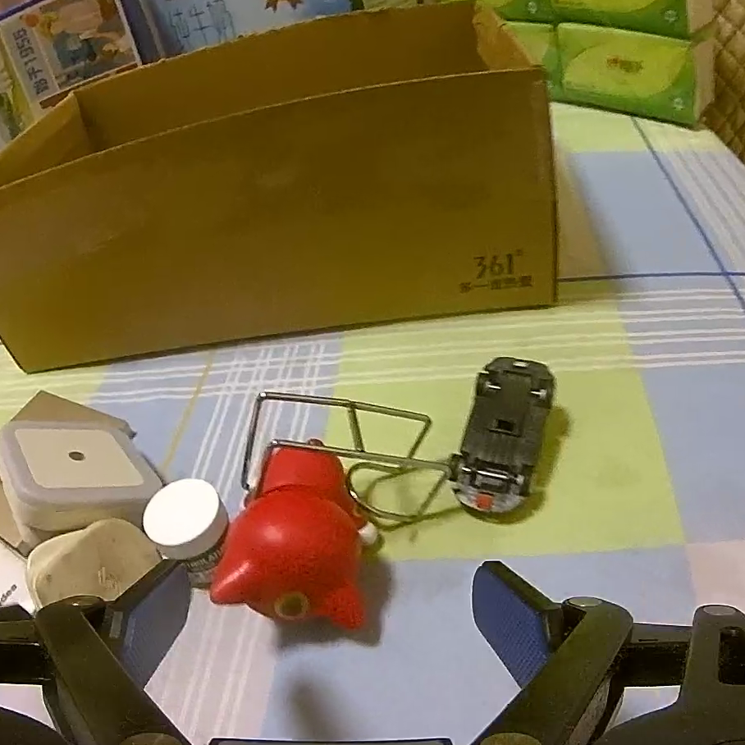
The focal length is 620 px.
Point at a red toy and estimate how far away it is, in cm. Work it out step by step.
Location: (288, 562)
Edges: (232, 524), (360, 544)
Size in the image = √((360 - 232)² + (544 - 524)²) = 130 px
Actual size ≈ 4.3 cm
Depth = focal length · actual size / size in the image = 620 · 4.3 / 130 = 20.5 cm
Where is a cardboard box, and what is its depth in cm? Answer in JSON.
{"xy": [338, 170], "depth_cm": 25.5}
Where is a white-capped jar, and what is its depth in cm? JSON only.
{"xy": [188, 518], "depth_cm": 21.8}
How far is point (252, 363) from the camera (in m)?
0.328
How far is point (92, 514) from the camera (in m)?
0.228
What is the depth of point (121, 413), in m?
0.324
